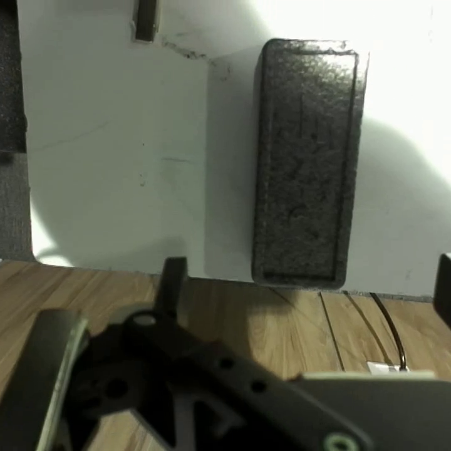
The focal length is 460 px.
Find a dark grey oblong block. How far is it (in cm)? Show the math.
Pixel: (306, 163)
Edges: (303, 287), (313, 40)
Apparent size = √((313 − 303)² + (287 − 40)²) = 247 px
Actual size ≈ 12.6 cm
Depth = focal length × actual size ÷ apparent size = 460 × 12.6 ÷ 247 = 23.5 cm
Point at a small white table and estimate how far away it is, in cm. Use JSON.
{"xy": [101, 169], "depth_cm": 26.5}
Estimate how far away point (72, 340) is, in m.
0.104
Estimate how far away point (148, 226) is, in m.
0.271
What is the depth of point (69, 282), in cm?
124.1
